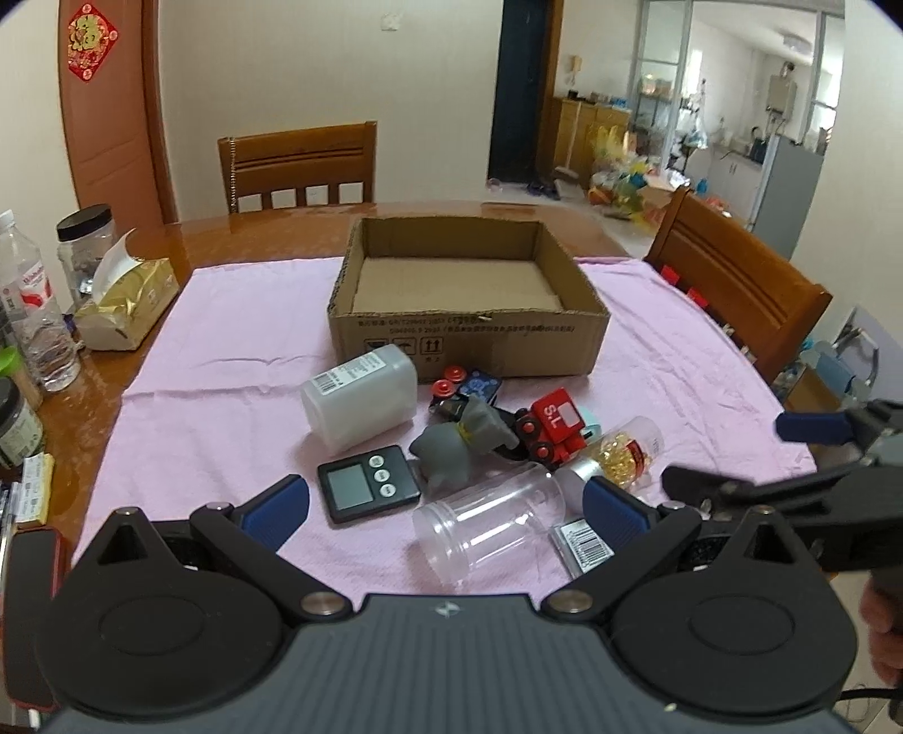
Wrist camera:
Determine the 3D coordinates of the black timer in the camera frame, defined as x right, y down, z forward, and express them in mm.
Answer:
-55, 75, 300
